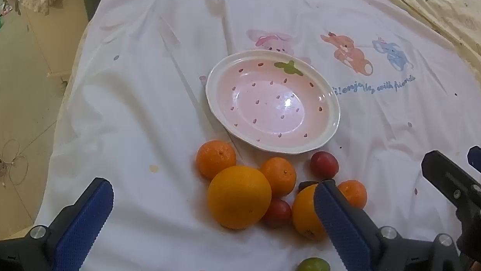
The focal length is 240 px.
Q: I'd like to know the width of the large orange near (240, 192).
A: around 6.1 cm
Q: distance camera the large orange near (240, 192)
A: around 20.4 cm
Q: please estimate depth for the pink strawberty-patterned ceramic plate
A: around 35.6 cm
